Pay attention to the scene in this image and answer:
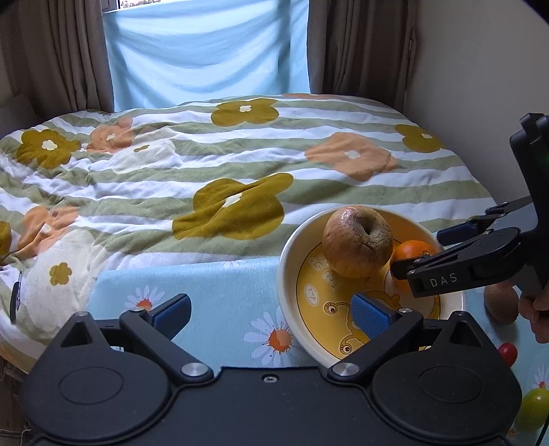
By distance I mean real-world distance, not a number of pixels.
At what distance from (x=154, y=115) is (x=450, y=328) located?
3.712ft

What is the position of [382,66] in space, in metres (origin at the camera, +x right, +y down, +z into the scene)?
(0.609, -0.934, 1.061)

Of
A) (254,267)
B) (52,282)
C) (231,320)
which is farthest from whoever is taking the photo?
(52,282)

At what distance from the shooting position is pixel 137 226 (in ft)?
1.855

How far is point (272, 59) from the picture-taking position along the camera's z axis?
3.791ft

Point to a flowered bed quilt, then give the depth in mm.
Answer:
[205, 171], 701 mm

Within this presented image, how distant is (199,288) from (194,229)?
1.022 feet

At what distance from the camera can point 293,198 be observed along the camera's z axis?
0.583 m

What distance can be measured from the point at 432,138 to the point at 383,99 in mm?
541

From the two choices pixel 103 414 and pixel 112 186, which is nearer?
pixel 103 414

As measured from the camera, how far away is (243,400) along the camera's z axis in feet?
0.168

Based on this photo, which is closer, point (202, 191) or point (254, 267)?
point (254, 267)

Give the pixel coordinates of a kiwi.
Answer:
(501, 303)

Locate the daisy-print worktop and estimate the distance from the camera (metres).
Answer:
(213, 308), 0.242 metres

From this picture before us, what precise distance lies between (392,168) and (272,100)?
1.912 ft

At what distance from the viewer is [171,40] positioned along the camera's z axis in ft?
3.163

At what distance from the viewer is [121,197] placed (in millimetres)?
646

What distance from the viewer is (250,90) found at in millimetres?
1259

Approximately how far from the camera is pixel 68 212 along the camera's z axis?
23.98 inches

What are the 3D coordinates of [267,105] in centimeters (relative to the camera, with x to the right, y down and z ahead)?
(-1.0, -53.2, 92.7)
